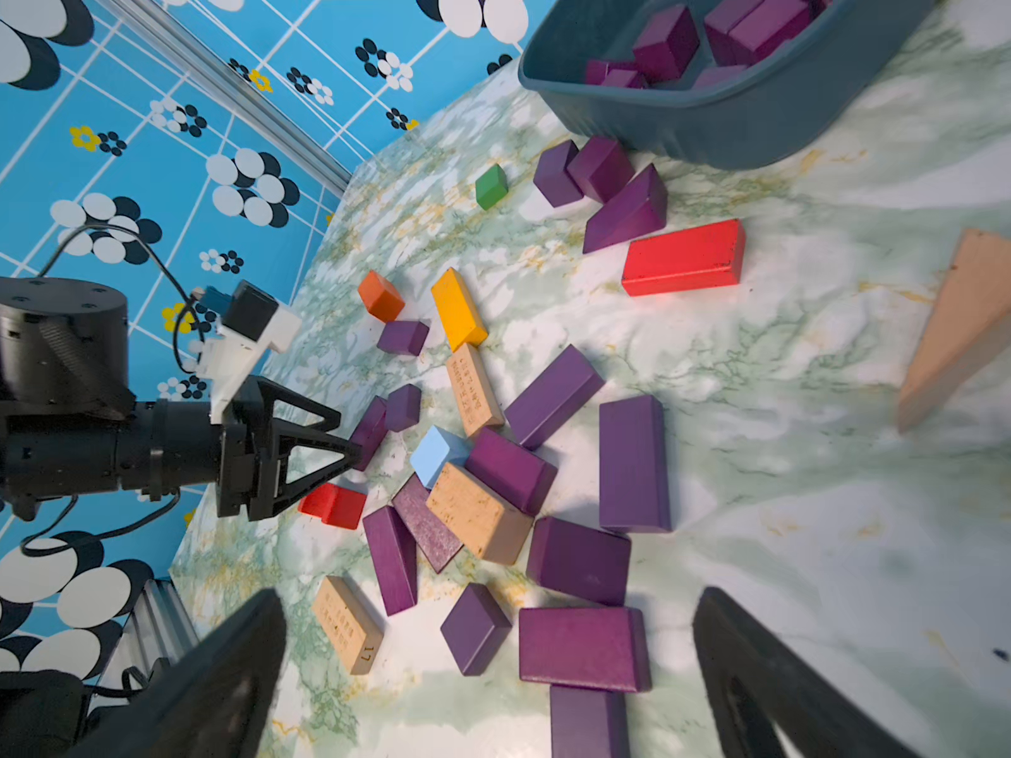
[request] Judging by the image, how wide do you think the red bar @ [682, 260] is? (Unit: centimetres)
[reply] 3.2 cm
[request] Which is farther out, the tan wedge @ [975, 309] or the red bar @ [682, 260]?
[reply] the red bar
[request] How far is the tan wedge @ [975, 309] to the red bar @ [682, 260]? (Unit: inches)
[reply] 4.4 in
